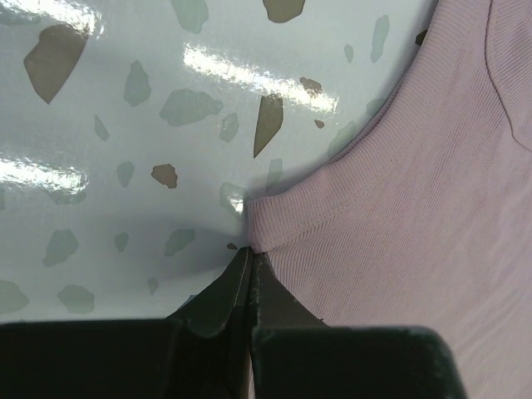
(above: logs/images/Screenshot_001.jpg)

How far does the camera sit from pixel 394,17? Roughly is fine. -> about 5 inches
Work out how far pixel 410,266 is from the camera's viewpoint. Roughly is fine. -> about 8 inches
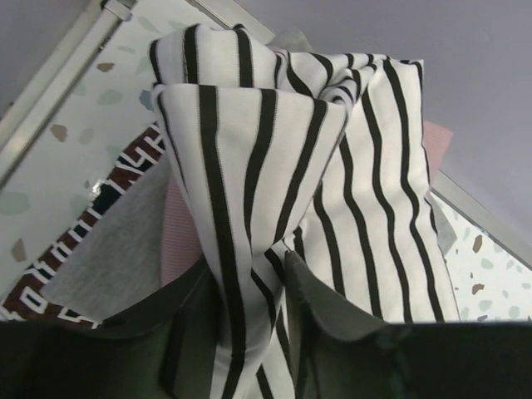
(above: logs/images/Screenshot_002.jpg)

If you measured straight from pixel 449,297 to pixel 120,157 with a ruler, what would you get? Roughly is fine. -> about 9 inches
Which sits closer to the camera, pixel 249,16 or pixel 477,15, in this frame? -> pixel 477,15
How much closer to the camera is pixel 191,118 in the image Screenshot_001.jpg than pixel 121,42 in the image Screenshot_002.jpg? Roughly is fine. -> 4 inches
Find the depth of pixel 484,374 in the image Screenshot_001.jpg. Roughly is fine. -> about 11 inches
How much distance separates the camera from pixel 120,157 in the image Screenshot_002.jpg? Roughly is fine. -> about 8 inches
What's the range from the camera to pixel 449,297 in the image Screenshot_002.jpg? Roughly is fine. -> about 7 inches
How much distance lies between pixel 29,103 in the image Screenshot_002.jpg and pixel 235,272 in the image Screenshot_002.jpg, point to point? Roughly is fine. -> about 7 inches
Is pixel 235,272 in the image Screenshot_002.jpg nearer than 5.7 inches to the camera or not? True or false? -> true
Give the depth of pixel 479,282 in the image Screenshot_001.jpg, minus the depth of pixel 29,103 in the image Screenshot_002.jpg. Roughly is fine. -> 1 inch
